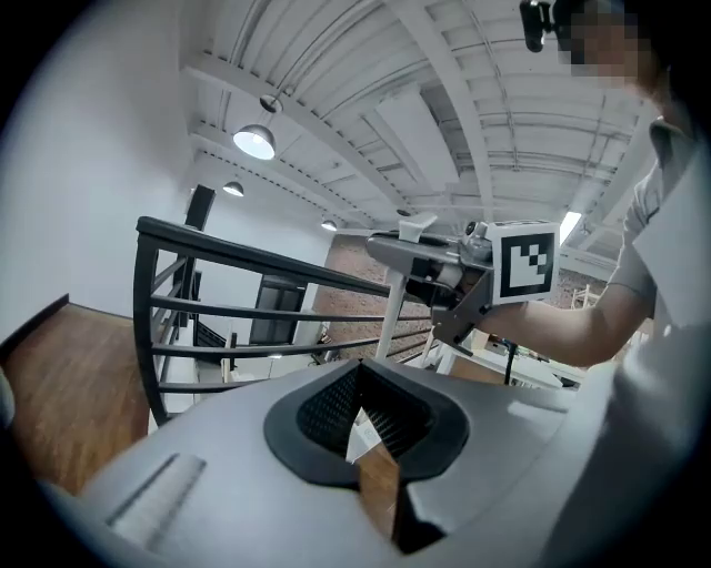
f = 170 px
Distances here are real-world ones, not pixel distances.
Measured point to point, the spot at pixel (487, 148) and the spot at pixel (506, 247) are nine feet apart.
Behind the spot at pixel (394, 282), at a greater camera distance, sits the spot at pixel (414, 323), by thirteen feet.
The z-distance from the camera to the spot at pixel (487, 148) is five feet.
